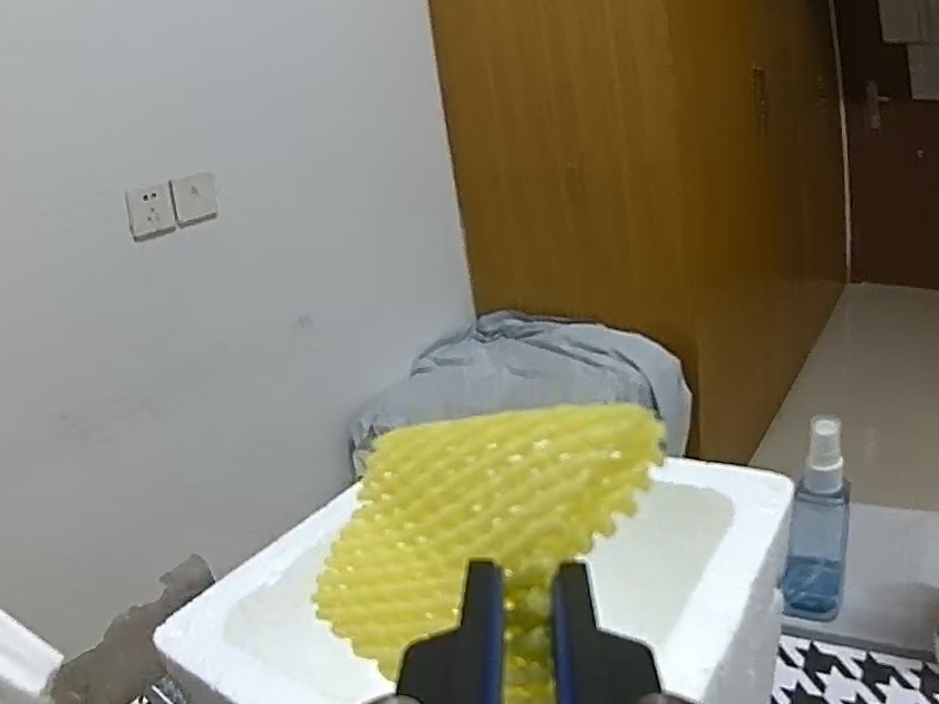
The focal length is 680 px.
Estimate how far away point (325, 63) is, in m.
1.232
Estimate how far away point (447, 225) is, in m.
1.628
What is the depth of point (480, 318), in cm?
176.3
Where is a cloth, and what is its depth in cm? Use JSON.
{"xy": [507, 363], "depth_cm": 150.2}
